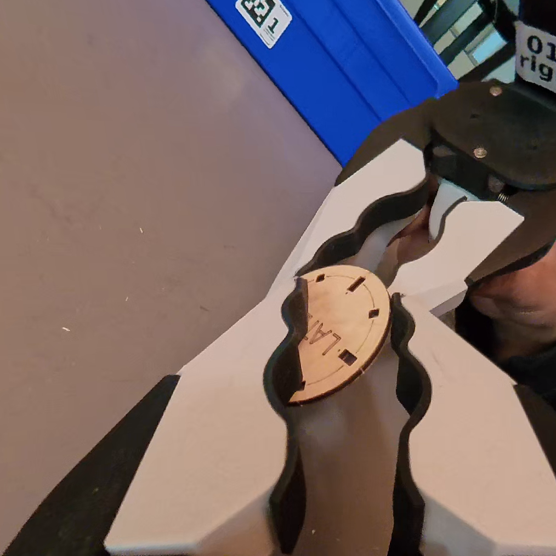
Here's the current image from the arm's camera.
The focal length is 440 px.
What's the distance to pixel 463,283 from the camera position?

0.159 m

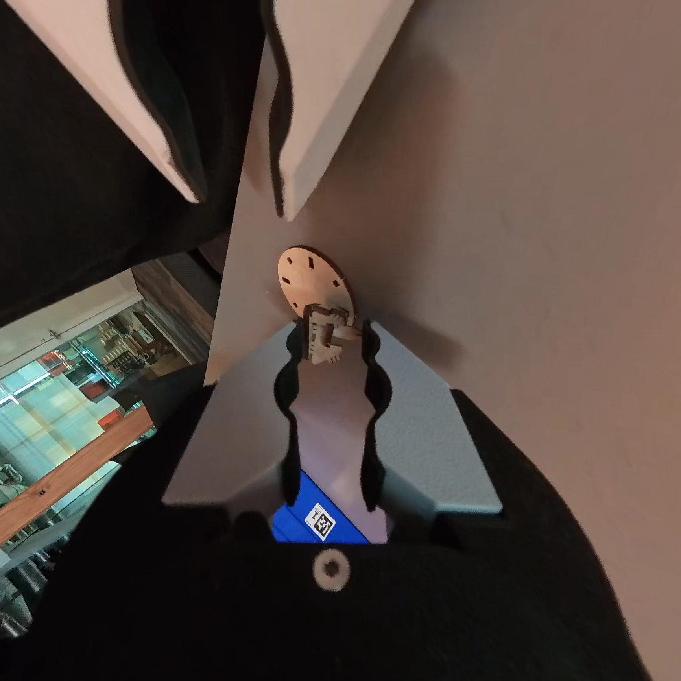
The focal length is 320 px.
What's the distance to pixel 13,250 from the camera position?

0.135 m

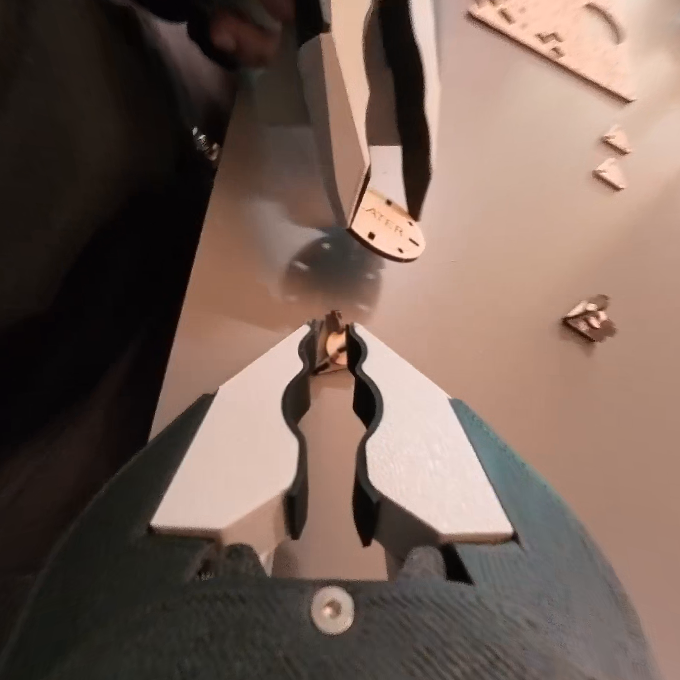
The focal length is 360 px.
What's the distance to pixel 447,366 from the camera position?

0.208 m

